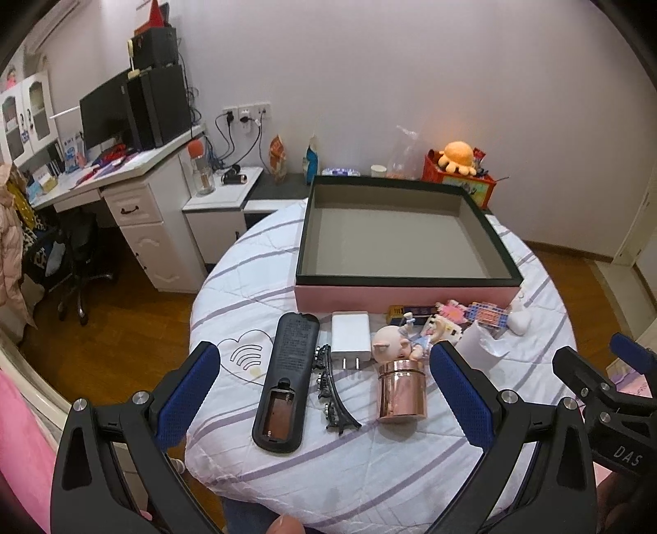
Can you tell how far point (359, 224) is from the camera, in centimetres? Close to 40.4 cm.
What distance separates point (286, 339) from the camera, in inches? 10.0 in from the camera.
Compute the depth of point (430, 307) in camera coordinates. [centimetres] Close to 27.3 cm.
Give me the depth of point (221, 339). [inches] Maybe 10.3 in.
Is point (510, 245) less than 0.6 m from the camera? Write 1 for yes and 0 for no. 1
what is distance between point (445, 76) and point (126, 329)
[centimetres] Best guess: 205.7 cm.
